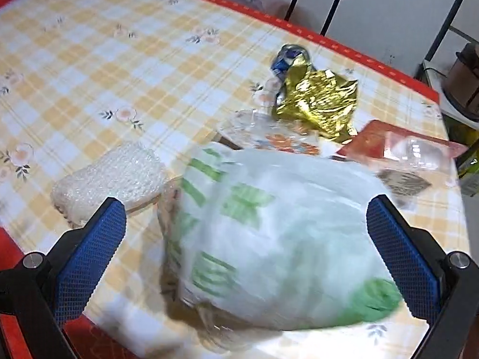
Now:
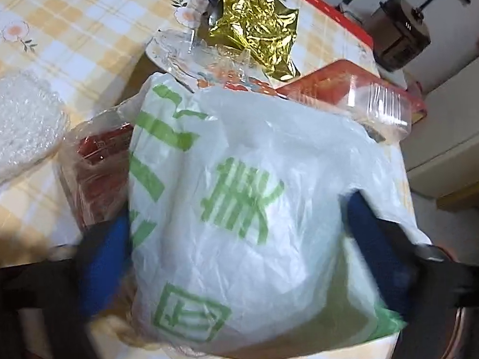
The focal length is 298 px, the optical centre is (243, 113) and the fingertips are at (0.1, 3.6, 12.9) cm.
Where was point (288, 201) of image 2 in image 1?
[275, 205]
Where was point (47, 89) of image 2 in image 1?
[151, 155]
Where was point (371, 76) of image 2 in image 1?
[402, 130]
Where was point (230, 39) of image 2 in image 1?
[296, 114]
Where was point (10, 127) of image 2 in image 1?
[124, 177]
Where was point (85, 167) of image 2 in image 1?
[173, 203]
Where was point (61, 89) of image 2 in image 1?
[162, 156]
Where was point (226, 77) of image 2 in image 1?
[280, 143]
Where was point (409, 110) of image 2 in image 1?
[449, 155]
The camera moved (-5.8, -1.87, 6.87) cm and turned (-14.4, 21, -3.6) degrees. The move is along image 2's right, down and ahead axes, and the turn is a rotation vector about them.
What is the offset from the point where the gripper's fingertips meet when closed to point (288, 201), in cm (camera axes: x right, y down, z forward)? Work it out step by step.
Match in image 1: (275, 205)
Lens distortion: small
Corrected for the turn = (275, 205) rotated by (14.4, -21, 3.6) degrees = (161, 126)
Shift in x = 161 - 288 = -127 px
Pixels from centre = 161 - 243 = -82 px
Depth = (focal length * move right - pixels from centre * move ahead) / shift = (298 * (-5.8) - (-82) * 6.87) / (-127) = (-1728.4 - (-563.34)) / (-127) = -1165.06 / (-127) = 9.2 cm
Right of the camera = (x - centre x) * depth / focal length = (288 - 243) * 9.2 / 298 = 1.4 cm
Down from the camera = (y - centre y) * depth / focal length = (201 - 113) * 9.2 / 298 = 2.7 cm
Offset = (right, down, depth) - fingertips = (1.4, 2.7, 9.2) - (0.1, 3.6, 12.9) = (1.3, -0.9, -3.7) cm
Would closing now pinch that exact spot? maybe
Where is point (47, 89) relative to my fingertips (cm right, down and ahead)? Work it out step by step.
Match in image 1: (151, 155)
Lens distortion: too large to triangulate
Estimated depth ≈ 18.3 cm
Right of the camera ≈ -14.4 cm
Down from the camera ≈ -1.7 cm
Offset = (right, down, depth) - fingertips = (-14.4, -1.7, 18.3) - (0.1, 3.6, 12.9) = (-14.5, -5.3, 5.4) cm
Would closing now pinch that exact spot? no
